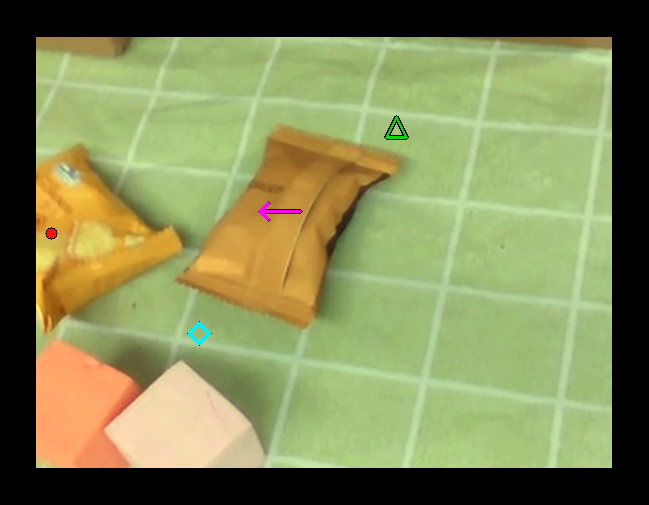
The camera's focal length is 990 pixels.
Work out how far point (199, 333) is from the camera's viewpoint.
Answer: 387 millimetres
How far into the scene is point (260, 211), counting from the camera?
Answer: 389 millimetres
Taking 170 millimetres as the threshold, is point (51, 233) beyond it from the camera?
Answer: Yep
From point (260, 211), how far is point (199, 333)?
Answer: 53 millimetres
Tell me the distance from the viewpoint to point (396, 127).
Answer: 432 millimetres
